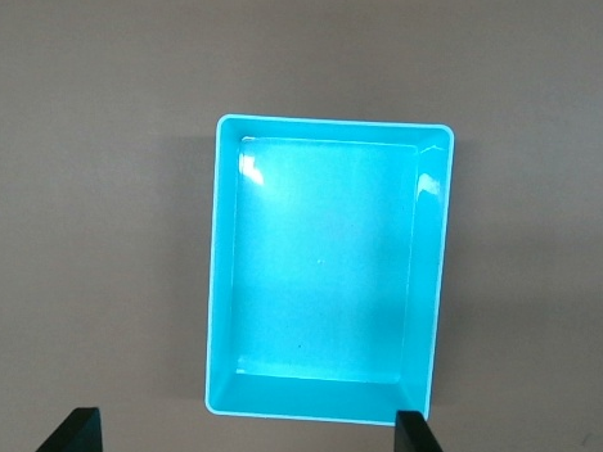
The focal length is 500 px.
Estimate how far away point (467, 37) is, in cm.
58.9
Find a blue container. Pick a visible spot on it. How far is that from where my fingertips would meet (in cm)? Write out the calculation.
Where the fingertips would meet: at (247, 438), depth ≈ 16.4 cm
Blue container: at (331, 207), depth ≈ 61.5 cm
Ahead = object depth - fingertip depth = 61.5 - 16.4 = 45.1 cm
Right of the fingertips ≈ 7.4 cm
Down from the fingertips ≈ -11.6 cm
Distance = √(ahead² + right² + down²) = √(45.1² + 7.4² + (-11.6)²) = 47.2 cm
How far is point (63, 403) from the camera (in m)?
0.655
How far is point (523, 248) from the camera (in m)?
0.613
